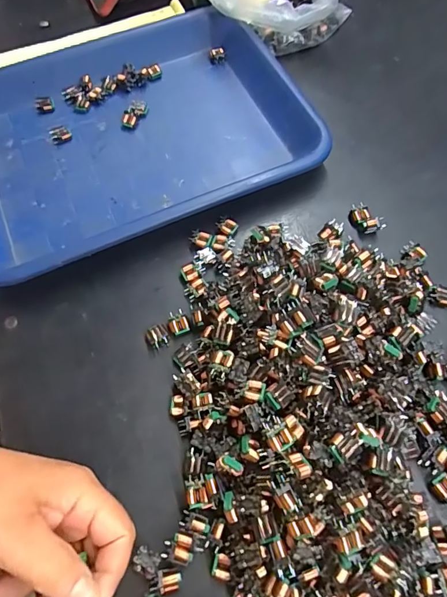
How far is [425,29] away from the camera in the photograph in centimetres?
49.1

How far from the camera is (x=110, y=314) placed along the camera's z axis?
361 millimetres

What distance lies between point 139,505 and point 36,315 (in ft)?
0.565

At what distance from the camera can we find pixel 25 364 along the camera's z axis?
343mm

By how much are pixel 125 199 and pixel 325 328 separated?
228 millimetres

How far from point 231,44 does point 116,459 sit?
439 mm

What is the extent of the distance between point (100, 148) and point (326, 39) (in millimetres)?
295

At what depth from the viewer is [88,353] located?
13.62 inches

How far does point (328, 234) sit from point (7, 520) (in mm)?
284

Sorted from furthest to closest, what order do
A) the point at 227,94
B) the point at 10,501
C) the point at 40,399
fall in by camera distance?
the point at 227,94
the point at 40,399
the point at 10,501

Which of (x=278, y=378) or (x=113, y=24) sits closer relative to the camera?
(x=278, y=378)

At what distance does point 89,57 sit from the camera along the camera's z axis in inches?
17.40

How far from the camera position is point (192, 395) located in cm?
31.3

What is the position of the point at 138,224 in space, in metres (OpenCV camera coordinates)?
(-0.072, -0.063, 0.354)

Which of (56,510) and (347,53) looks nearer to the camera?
(56,510)

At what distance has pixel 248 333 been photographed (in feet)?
1.032

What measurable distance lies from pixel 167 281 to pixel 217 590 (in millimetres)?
222

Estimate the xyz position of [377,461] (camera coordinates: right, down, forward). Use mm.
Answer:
(95, 100, 275)

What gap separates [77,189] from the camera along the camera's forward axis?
1.338 ft

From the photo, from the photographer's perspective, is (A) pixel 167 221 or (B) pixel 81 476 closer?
(B) pixel 81 476

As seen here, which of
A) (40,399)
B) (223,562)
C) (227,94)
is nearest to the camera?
(223,562)

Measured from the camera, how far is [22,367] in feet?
1.122

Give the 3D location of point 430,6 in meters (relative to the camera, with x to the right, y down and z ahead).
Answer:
(0.251, -0.356, 0.507)
